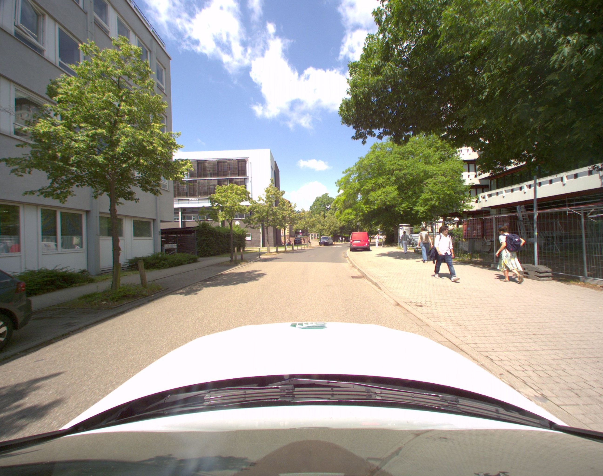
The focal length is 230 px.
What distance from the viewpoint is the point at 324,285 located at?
23.8 feet

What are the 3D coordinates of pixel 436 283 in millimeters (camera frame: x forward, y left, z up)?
(6543, -3796, -1346)

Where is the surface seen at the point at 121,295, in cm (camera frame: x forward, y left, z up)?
(581, 475, -149)

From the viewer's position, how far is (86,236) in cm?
1077

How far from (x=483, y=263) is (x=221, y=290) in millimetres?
10377

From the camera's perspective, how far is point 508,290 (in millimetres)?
5598

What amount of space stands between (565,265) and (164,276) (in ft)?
52.5

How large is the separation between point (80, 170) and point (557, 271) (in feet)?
47.3

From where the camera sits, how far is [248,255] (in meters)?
20.3

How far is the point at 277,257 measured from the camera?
17.9 m

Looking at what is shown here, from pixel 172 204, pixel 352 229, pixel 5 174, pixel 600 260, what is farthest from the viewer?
pixel 352 229

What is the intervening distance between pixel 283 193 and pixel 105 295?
59.4 feet

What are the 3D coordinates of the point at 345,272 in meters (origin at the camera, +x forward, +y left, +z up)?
(9.67, -1.72, -1.50)

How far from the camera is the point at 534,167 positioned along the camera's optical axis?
14.1 metres

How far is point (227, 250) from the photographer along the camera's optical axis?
24.3 meters

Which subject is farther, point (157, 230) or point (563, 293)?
point (157, 230)

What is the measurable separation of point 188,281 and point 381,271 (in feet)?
25.2

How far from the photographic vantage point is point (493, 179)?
114 feet

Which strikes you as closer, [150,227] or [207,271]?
[207,271]

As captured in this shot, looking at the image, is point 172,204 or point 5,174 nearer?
point 5,174

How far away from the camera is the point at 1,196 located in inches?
301

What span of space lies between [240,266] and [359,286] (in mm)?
8253

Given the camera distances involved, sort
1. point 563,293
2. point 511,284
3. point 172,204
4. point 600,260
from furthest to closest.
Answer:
point 172,204
point 600,260
point 511,284
point 563,293
